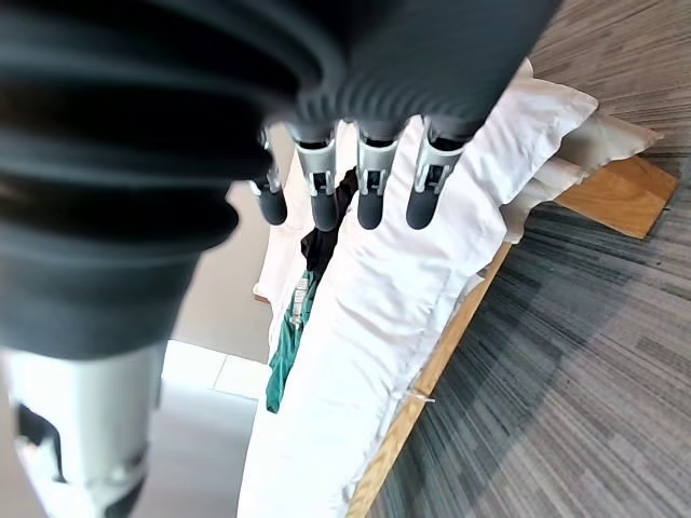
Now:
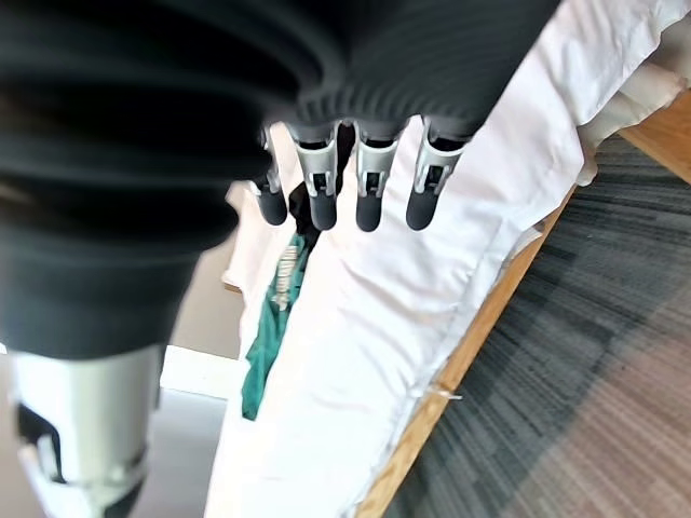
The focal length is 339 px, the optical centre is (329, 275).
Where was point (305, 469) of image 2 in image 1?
[312, 452]
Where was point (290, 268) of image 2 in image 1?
[303, 296]
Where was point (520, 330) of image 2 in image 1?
[498, 346]
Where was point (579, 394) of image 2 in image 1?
[536, 401]
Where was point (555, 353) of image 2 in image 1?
[522, 367]
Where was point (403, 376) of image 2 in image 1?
[384, 382]
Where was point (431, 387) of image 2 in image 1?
[409, 392]
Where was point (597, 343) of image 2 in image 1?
[552, 360]
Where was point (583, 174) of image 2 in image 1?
[511, 236]
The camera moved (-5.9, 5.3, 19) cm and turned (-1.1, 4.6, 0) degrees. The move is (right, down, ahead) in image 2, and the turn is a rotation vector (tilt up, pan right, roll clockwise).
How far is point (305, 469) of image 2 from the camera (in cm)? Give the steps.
Same point in image 1: (312, 452)
Lens distortion: small
Without the rotation = (312, 452) rotated by (1.1, -4.6, 0) degrees = (285, 445)
Parallax in y = 445 − 469 = -24 px
Pixels from centre = 445 − 275 = 170 px
Depth = (focal length × move down − pixels from centre × move ahead) / parallax = (339 × 5.3 − 170 × 19) / (-24) = (1796.7 − 3230) / (-24) = -1433.3 / (-24) = 59.7 cm
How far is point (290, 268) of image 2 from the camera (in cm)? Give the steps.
Same point in image 1: (303, 296)
Lens distortion: small
Without the rotation = (303, 296) rotated by (1.1, -4.6, 0) degrees = (275, 290)
Parallax in y = 290 − 268 = 22 px
Pixels from centre = 290 − 275 = 15 px
Depth = (focal length × move down − pixels from centre × move ahead) / parallax = (339 × 5.3 − 15 × 19) / 22 = (1796.7 − 285) / 22 = 1511.7 / 22 = 68.7 cm
